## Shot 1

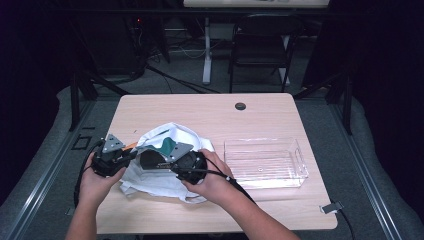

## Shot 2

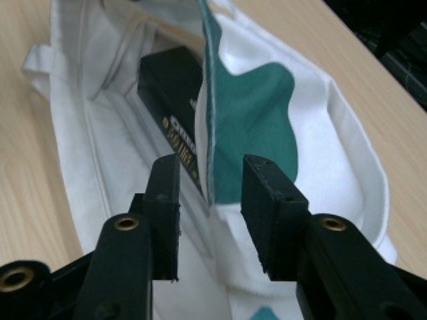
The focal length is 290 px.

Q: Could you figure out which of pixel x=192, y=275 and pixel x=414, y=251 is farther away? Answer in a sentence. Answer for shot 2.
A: Pixel x=414, y=251 is further away.
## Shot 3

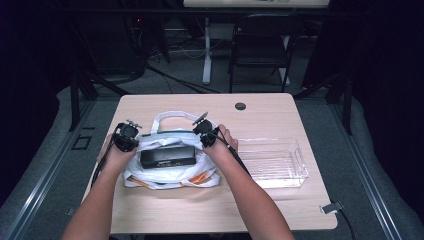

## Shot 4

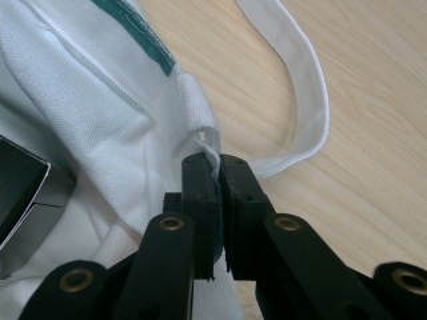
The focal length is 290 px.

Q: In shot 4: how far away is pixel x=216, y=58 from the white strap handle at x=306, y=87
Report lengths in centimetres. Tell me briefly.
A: About 6.1 centimeters apart.
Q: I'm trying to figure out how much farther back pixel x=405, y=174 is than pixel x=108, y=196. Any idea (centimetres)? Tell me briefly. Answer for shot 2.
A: About 15.4 centimeters.
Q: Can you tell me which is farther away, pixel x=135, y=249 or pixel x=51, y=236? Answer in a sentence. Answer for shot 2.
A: Pixel x=51, y=236 is further away.
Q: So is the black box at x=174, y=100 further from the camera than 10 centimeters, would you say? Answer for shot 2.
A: Yes.
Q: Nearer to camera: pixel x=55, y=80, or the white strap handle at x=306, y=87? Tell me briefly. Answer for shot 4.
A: Should be pixel x=55, y=80.
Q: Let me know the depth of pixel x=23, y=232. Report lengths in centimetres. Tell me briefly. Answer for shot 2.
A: Somewhere near 21.2 centimeters.
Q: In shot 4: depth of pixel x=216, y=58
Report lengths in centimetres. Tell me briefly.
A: 18.7 centimeters from the camera.
